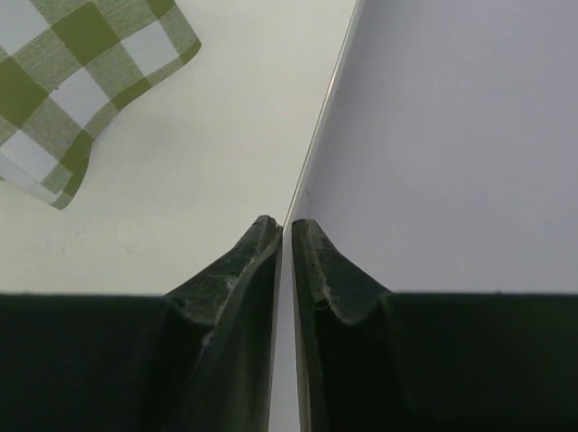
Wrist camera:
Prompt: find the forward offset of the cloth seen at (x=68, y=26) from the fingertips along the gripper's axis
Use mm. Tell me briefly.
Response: Approx. 125 mm.

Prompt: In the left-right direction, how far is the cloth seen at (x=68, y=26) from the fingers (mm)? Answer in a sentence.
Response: My estimate is 121 mm to the left.

